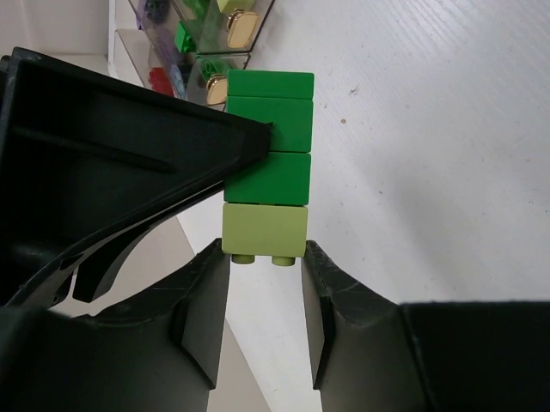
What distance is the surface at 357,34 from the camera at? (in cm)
26.1cm

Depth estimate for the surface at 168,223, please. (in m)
0.703m

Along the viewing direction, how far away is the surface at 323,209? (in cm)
35.0cm

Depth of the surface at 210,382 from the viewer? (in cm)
11.1cm

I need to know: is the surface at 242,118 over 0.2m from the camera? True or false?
false

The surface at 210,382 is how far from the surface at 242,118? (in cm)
8.9cm

